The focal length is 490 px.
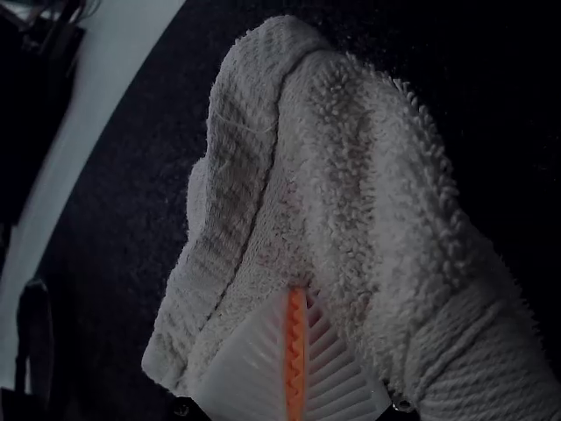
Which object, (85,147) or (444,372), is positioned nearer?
(444,372)

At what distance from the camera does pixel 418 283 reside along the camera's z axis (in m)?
0.09

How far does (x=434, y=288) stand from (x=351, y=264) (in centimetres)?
2.3

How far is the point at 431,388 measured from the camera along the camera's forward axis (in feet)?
0.29

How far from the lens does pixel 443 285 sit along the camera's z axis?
90 millimetres

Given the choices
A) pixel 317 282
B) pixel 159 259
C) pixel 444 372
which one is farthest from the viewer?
pixel 159 259

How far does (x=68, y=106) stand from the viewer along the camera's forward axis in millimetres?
625

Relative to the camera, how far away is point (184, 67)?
263 mm

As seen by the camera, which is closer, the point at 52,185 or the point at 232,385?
the point at 232,385

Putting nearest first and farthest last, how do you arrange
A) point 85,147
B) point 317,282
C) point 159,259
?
point 317,282 < point 159,259 < point 85,147

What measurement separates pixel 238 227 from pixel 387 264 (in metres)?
0.05

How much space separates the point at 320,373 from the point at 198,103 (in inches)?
6.50

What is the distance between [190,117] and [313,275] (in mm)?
141

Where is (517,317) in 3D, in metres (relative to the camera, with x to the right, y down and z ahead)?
(0.045, 0.019, 0.084)

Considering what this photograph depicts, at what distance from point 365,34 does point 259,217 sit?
7.4 cm

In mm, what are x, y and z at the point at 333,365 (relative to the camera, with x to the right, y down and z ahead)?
(11, 33, 106)

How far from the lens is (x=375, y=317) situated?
101mm

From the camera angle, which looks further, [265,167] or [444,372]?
[265,167]

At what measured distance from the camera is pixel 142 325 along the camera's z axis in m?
0.21

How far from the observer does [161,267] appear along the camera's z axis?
212 millimetres

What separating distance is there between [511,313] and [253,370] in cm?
6.0

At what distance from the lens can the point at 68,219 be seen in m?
0.36

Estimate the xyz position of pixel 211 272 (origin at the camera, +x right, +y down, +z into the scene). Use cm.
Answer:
(-2.2, 1.5, 14.1)
